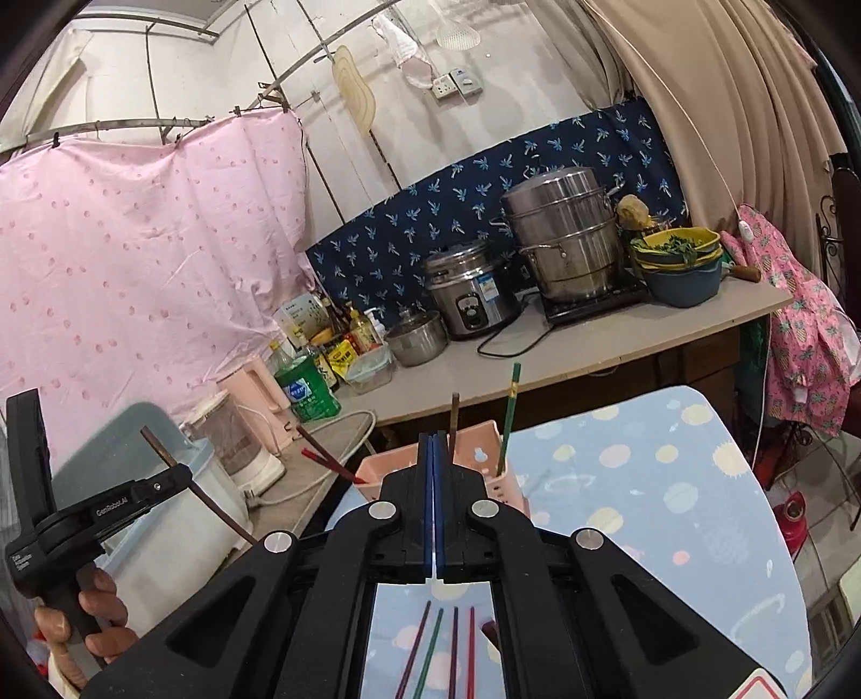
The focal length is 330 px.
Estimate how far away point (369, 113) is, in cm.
81.9
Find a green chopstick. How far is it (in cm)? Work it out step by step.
Location: (515, 375)
Edge pixels: (500, 476), (518, 362)
Size in pixels = sqrt((518 - 500)^2 + (476 - 362)^2) = 115 px
Actual size: about 13.4 cm
Distance from the camera = focal length * actual size / size in pixels = 330 * 13.4 / 115 = 38.5 cm
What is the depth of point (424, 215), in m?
1.10
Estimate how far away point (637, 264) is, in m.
0.68
